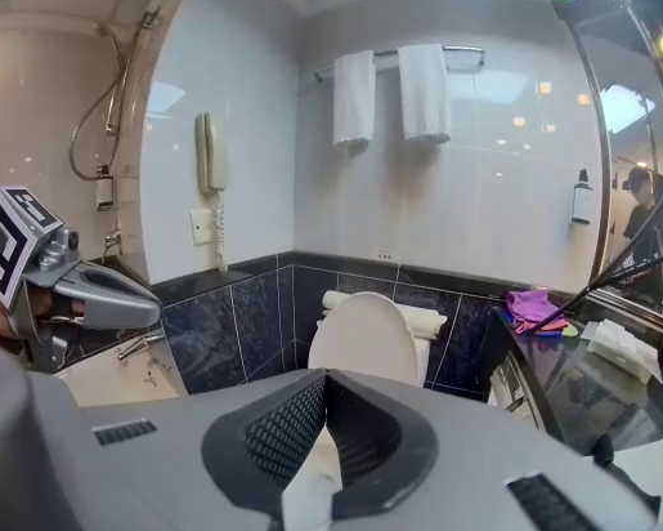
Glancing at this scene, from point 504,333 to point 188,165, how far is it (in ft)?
3.20

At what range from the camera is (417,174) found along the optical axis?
1.915 feet

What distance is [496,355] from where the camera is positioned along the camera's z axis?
17.97 inches

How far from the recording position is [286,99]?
655 millimetres

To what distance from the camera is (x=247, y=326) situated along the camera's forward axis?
0.68 metres

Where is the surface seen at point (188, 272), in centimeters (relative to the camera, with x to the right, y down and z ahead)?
(-38.6, 1.7, 45.7)

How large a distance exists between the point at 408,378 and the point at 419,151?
704 mm

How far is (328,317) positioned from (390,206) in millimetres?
427

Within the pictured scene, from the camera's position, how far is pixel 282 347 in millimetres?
897

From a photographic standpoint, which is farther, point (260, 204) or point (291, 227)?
point (291, 227)

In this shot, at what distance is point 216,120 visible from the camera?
1.287 ft

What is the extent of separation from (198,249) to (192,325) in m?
0.22

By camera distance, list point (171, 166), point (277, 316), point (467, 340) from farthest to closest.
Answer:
point (277, 316), point (467, 340), point (171, 166)

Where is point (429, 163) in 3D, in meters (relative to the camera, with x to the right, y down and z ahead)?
(0.318, -0.334, 0.558)

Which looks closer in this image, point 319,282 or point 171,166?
point 171,166

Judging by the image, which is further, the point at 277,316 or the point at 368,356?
the point at 277,316

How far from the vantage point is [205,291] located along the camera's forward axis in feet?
1.67

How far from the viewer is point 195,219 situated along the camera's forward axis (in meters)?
0.45

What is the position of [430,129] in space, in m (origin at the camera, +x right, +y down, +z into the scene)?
(0.274, -0.377, 0.446)

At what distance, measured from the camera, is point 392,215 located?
651 mm

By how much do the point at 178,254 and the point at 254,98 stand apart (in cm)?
57.0

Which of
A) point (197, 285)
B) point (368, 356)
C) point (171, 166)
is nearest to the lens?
point (171, 166)

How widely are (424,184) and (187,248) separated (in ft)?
2.40
